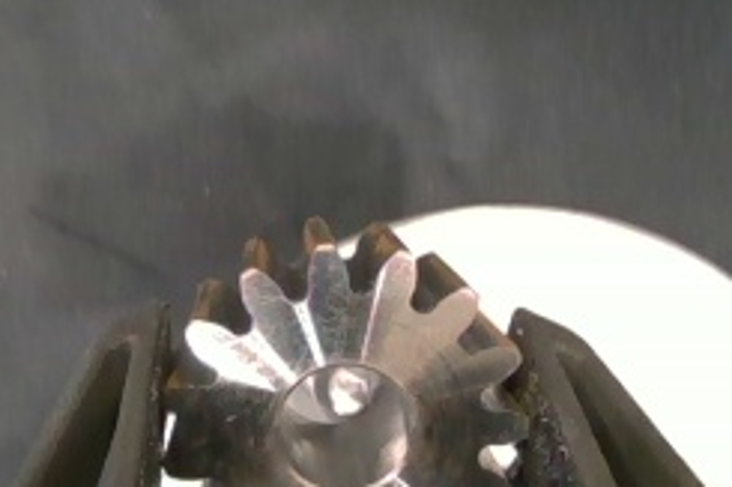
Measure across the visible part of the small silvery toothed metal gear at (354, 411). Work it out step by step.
Actual size ≈ 3.7 cm
Opposite edges: (182, 364), (485, 447)
Size in the image = √((485 − 182)² + (447 − 364)²) = 314 px
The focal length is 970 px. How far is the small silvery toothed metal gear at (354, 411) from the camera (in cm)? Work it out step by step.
Distance from the camera = focal length × actual size / size in the image = 970 × 3.7 / 314 = 11.4 cm
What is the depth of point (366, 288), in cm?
11.1
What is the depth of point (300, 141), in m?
0.16
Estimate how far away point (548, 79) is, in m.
0.17
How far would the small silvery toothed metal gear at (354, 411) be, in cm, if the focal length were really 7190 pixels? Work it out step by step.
Distance from the camera = focal length × actual size / size in the image = 7190 × 3.7 / 314 = 84.7 cm
